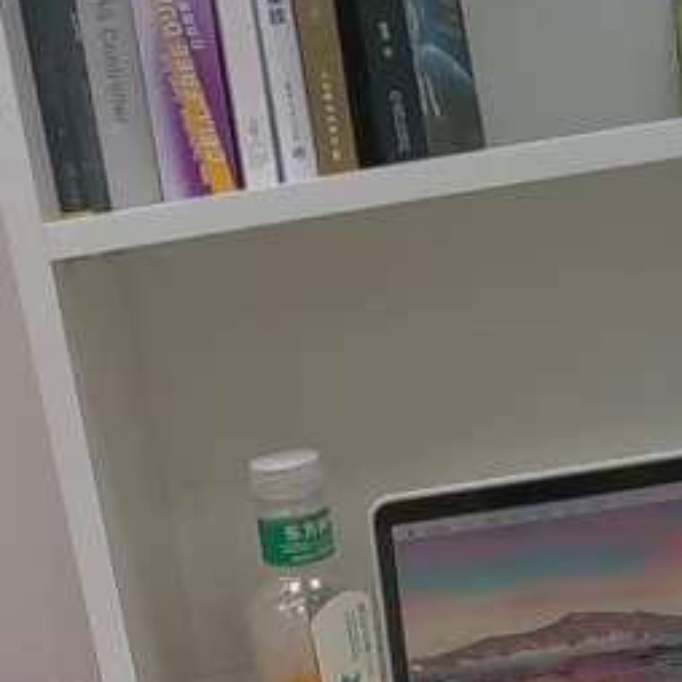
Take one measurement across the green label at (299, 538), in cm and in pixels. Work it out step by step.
True size ≈ 3.8 cm
Edge pixels: (261, 545), (332, 533)
Size in pixels = √((332 - 261)² + (545 - 533)²) = 72 px
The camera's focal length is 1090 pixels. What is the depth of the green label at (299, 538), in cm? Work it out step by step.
Distance = focal length × true size / size in pixels = 1090 × 3.8 / 72 = 57.5 cm
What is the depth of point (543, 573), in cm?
45.8
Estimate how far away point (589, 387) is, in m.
0.782
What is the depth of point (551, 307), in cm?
76.8
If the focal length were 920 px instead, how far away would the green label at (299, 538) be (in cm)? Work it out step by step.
Distance = focal length × true size / size in pixels = 920 × 3.8 / 72 = 48.6 cm
